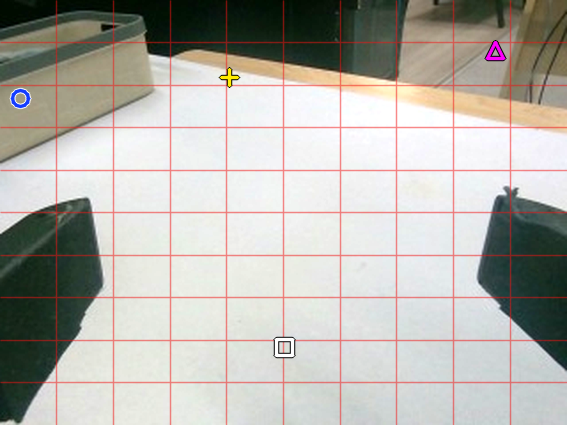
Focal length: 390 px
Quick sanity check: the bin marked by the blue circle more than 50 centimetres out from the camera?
No.
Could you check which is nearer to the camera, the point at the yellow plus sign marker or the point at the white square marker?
The point at the white square marker.
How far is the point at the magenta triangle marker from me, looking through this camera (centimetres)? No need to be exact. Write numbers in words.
Two hundred fifty-six centimetres.
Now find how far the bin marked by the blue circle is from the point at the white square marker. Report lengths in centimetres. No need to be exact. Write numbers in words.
Thirty-seven centimetres.
